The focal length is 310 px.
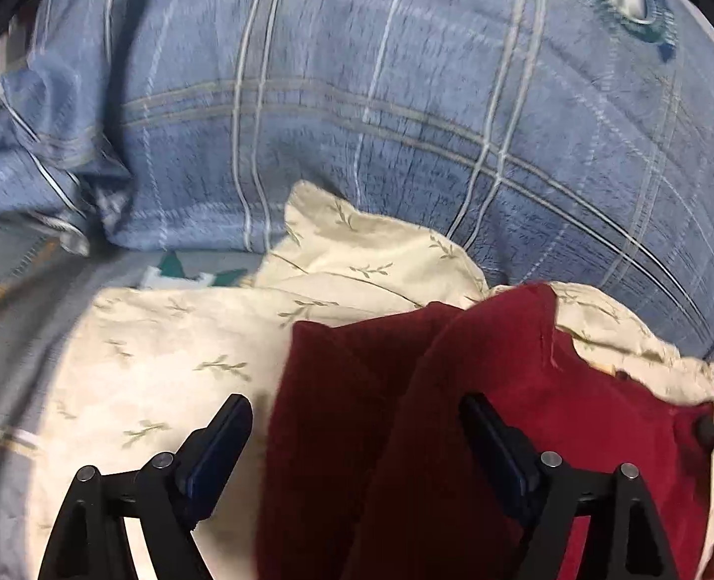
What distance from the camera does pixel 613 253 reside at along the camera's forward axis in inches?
5.66

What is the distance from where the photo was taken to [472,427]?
9.5 cm

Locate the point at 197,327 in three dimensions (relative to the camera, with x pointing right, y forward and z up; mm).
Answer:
(-77, 134, -17)

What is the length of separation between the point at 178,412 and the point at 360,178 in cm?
12.8

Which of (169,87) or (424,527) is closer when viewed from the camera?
(424,527)

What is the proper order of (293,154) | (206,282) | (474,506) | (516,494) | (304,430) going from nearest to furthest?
(516,494) < (474,506) < (304,430) < (293,154) < (206,282)

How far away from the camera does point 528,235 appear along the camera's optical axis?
14.4 centimetres

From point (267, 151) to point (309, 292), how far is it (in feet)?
0.240

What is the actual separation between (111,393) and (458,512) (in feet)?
0.502

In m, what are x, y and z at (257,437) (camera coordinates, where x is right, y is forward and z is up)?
(-0.038, 0.104, -0.056)

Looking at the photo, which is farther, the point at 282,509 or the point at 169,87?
the point at 169,87

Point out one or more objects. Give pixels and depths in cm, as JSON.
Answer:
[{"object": "big blue plaid pillow", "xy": [402, 124], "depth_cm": 12.0}, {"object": "dark red garment", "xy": [502, 362], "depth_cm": 12.4}]

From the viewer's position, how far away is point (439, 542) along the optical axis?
2.93 inches

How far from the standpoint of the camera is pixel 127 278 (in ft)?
0.542

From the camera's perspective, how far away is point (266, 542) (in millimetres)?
75

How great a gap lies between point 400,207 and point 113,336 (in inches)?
6.50

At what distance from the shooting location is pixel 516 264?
156 mm

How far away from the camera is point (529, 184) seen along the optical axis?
0.130 metres
